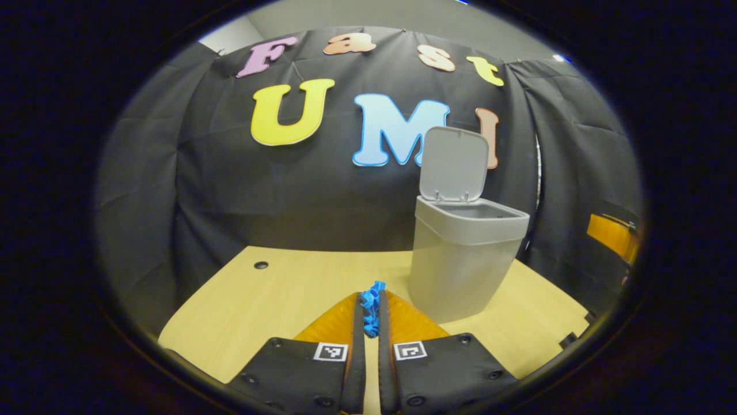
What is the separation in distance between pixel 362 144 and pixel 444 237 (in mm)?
496

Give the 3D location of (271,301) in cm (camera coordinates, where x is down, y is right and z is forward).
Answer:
(27.9, -26.5, 40.8)

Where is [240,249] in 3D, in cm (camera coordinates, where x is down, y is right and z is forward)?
(20.1, -61.1, 72.8)

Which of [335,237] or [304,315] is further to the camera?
[335,237]

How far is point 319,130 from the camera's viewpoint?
614mm

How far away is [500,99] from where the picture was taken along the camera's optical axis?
605mm

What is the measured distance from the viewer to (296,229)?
717 millimetres

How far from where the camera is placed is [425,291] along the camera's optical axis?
37.5 centimetres

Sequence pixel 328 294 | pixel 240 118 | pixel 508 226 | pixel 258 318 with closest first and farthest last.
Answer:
pixel 508 226 → pixel 258 318 → pixel 328 294 → pixel 240 118

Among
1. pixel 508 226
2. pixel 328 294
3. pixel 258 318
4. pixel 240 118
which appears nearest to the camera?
pixel 508 226

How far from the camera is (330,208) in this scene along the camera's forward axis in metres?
0.703

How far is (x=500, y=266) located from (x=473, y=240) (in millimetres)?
136

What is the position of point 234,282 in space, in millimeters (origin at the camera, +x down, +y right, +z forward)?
(260, -434, 449)

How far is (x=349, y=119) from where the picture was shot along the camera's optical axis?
0.612 metres

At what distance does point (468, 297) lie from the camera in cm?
32.9

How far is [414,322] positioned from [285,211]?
0.707m

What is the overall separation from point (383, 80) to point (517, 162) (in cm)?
82.0

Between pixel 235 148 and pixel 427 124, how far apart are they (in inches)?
31.83

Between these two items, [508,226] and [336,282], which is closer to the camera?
[508,226]

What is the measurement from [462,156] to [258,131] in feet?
2.447

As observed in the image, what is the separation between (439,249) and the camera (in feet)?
1.119

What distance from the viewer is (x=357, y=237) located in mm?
746
